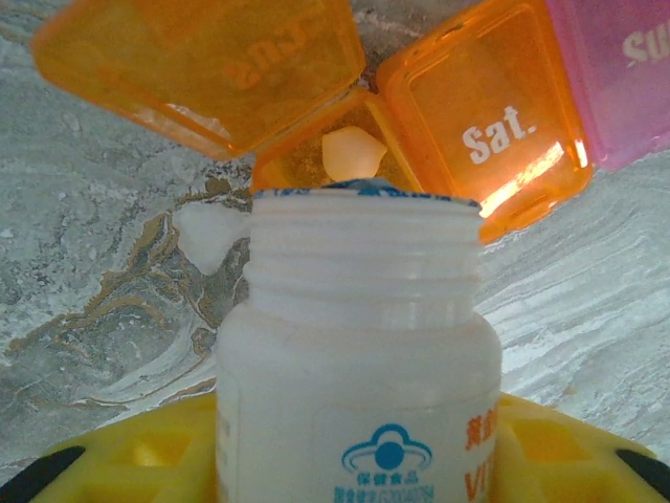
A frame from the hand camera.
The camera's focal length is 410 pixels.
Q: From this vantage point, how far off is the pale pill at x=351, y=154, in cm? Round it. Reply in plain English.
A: The range from the camera to the pale pill at x=351, y=154 is 8 centimeters.
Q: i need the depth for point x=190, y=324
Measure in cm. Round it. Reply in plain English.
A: Along the camera's viewing axis, point x=190, y=324 is 11 centimeters out.
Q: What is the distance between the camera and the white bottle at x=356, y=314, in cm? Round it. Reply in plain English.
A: The z-distance from the camera to the white bottle at x=356, y=314 is 5 centimeters.
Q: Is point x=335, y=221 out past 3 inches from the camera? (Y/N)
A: N.
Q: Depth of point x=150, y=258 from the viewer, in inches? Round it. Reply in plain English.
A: The camera sees point x=150, y=258 at a depth of 4 inches.
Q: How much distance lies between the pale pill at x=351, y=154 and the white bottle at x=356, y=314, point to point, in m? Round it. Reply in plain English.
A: Going straight from the pale pill at x=351, y=154 to the white bottle at x=356, y=314 covers 0.03 meters.
